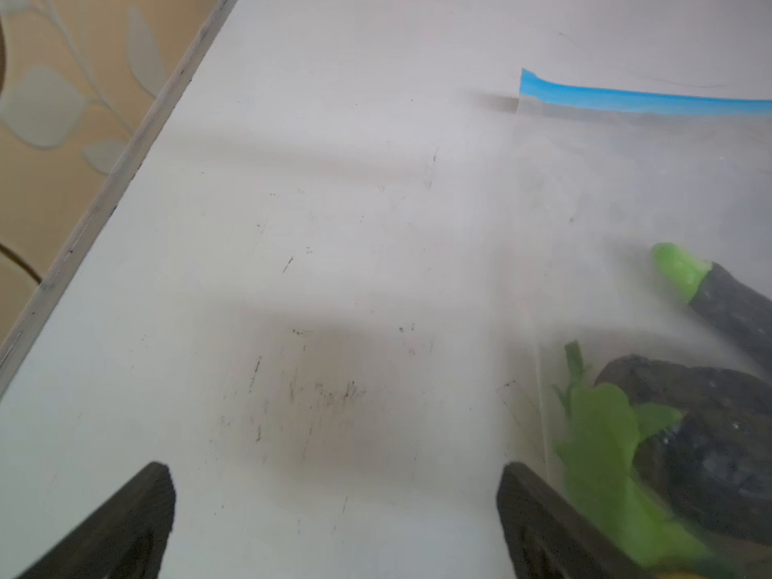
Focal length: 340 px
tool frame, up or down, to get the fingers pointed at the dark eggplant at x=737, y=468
down
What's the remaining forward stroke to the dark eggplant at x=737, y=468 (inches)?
0.8 inches
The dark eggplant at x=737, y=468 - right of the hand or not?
yep
